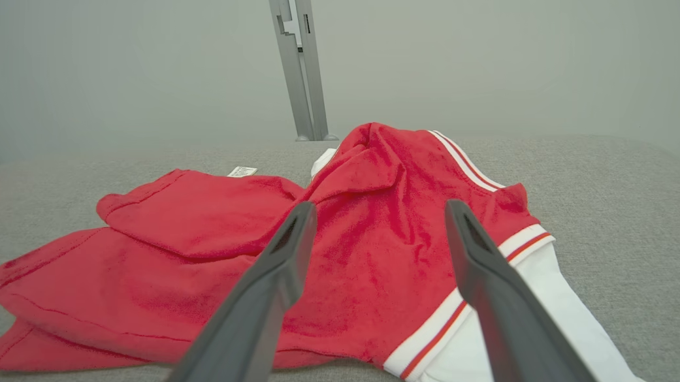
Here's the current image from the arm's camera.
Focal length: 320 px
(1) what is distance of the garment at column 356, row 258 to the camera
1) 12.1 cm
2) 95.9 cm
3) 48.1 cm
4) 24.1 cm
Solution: 4) 24.1 cm
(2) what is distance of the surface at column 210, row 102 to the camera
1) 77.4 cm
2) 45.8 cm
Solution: 1) 77.4 cm
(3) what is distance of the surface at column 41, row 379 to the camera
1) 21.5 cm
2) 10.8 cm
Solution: 1) 21.5 cm
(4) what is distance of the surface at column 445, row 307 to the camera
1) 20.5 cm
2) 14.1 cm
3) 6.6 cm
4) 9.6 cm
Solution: 1) 20.5 cm
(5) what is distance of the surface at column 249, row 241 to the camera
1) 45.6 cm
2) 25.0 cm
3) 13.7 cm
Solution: 2) 25.0 cm
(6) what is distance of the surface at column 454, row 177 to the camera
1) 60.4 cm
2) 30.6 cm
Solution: 2) 30.6 cm
